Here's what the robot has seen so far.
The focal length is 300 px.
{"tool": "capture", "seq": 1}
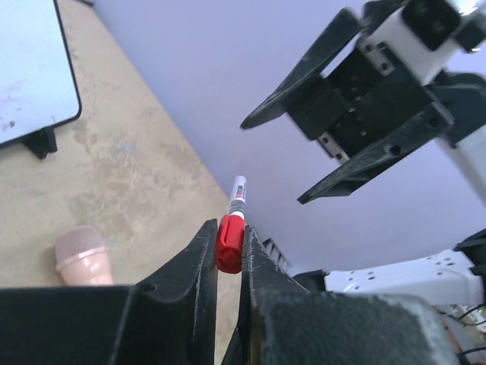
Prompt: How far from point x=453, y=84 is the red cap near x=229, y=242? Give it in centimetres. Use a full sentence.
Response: As the crow flies, the red cap near x=229, y=242 to point x=453, y=84 is 28.5 centimeters.

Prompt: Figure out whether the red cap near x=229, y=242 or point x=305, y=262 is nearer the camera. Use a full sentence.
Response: Of the two, point x=305, y=262 and the red cap near x=229, y=242, the one nearest the camera is the red cap near x=229, y=242.

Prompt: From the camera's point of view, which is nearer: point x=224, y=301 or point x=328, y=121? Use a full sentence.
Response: In this photo, of point x=224, y=301 and point x=328, y=121, the one closer to the camera is point x=328, y=121.

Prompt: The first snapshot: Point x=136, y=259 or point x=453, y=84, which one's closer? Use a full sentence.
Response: Of point x=453, y=84 and point x=136, y=259, nearest the camera position is point x=453, y=84.

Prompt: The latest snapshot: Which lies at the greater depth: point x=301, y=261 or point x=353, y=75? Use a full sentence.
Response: Out of point x=301, y=261 and point x=353, y=75, the one further from the camera is point x=301, y=261.

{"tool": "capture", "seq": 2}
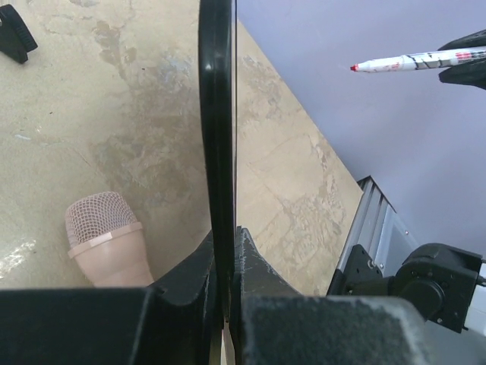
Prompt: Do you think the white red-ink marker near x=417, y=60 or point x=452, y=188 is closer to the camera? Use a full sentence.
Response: The white red-ink marker near x=417, y=60 and point x=452, y=188 differ in depth, and the closer of them is the white red-ink marker near x=417, y=60.

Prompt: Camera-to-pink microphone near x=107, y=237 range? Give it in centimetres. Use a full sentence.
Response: Looking through the camera, the pink microphone near x=107, y=237 is about 18.8 centimeters away.

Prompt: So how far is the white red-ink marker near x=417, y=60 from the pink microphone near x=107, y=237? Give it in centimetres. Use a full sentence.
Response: The actual distance between the white red-ink marker near x=417, y=60 and the pink microphone near x=107, y=237 is close to 22.4 centimeters.

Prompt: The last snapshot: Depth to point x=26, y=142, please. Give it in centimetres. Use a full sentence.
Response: The range from the camera to point x=26, y=142 is 22.2 centimeters.

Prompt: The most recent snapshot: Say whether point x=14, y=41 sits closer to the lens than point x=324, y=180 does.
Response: yes

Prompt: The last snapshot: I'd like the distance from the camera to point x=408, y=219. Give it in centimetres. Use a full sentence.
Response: Point x=408, y=219 has a depth from the camera of 61.6 centimeters.

